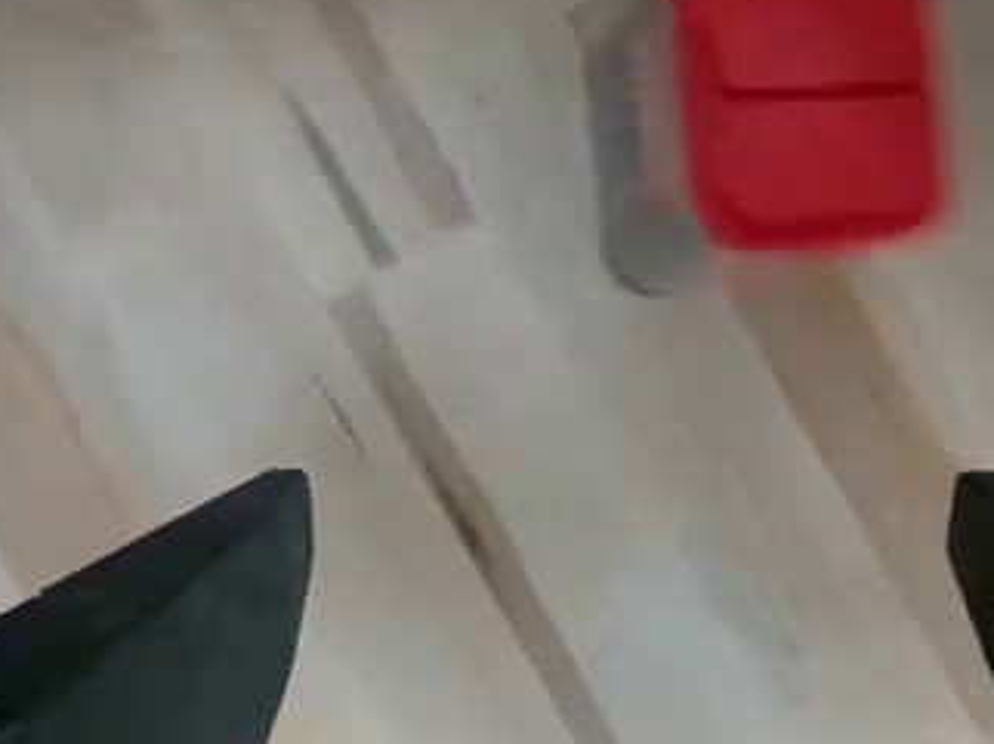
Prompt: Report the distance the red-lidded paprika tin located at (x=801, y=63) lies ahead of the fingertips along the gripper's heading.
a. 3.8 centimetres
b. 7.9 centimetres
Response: b

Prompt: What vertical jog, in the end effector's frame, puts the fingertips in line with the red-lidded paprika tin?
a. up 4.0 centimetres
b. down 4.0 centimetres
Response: a

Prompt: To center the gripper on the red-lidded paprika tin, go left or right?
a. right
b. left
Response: a

